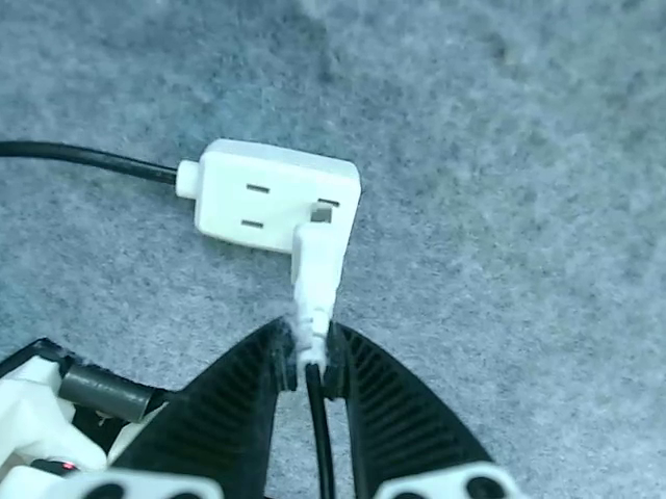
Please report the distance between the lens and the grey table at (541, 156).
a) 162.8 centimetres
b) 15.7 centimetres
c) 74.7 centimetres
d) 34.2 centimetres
b
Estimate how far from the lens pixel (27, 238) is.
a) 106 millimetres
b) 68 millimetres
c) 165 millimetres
c
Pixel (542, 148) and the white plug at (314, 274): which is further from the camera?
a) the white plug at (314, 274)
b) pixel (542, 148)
b
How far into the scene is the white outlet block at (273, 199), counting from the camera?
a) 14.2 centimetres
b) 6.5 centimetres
a
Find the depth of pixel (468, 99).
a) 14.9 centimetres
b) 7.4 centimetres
a
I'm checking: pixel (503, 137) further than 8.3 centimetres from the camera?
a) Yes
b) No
a
